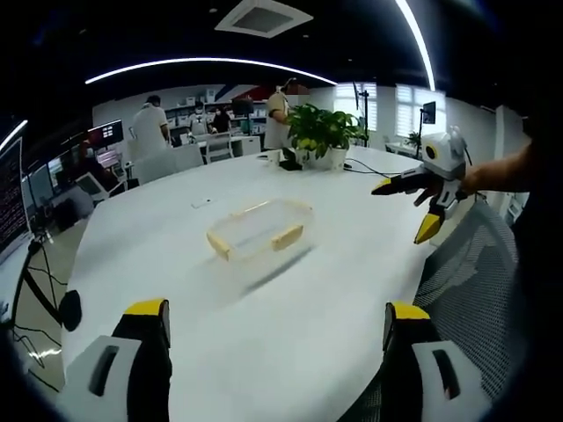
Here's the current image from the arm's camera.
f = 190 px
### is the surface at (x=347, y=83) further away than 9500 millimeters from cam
no

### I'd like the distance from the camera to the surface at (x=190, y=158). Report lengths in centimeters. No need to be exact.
104 centimeters

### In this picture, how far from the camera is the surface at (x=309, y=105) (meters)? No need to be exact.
0.80 meters

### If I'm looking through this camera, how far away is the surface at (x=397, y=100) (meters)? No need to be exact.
3.78 meters

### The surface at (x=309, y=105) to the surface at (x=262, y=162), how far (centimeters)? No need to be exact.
42 centimeters

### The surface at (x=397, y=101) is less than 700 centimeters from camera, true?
yes

